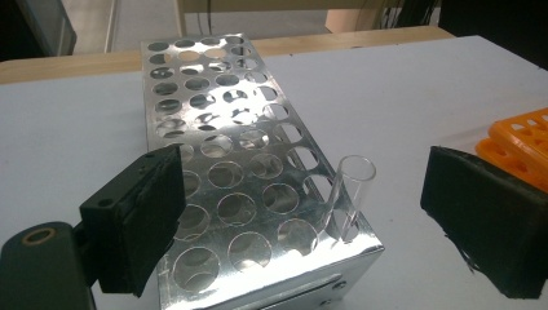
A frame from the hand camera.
**Question:** Report the depth value at the spot at pixel (x=410, y=133). (in centimeters)
**Answer:** 31.3 centimetres

**Question:** what's the real distance the metal rack near (x=226, y=160) to the spot at pixel (x=256, y=172)
(in centimeters)
**Answer:** 1.9 centimetres

**Question:** What is the distance between the spot at pixel (x=53, y=61) and the spot at pixel (x=107, y=230), measured point to point, in centimeters?
**Answer:** 45.4 centimetres

**Question:** Is it the spot at pixel (x=107, y=230) or the metal rack near (x=226, y=160) that's closer to the camera?
**Answer:** The spot at pixel (x=107, y=230)

**Question:** Estimate the real-world distance between the spot at pixel (x=269, y=110) and the spot at pixel (x=129, y=269). (in centimeters)
**Answer:** 14.7 centimetres

**Question:** Would the spot at pixel (x=53, y=61) be more than 80 centimetres from the camera in this shot?
**Answer:** No

